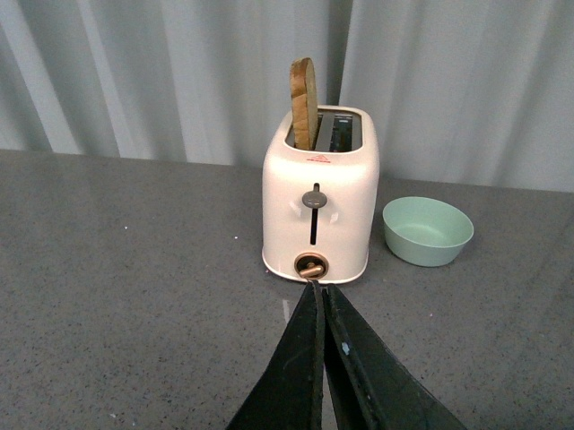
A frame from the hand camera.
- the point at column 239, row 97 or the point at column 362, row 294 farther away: the point at column 239, row 97
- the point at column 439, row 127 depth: 63.0 centimeters
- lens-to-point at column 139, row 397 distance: 32.0 centimeters
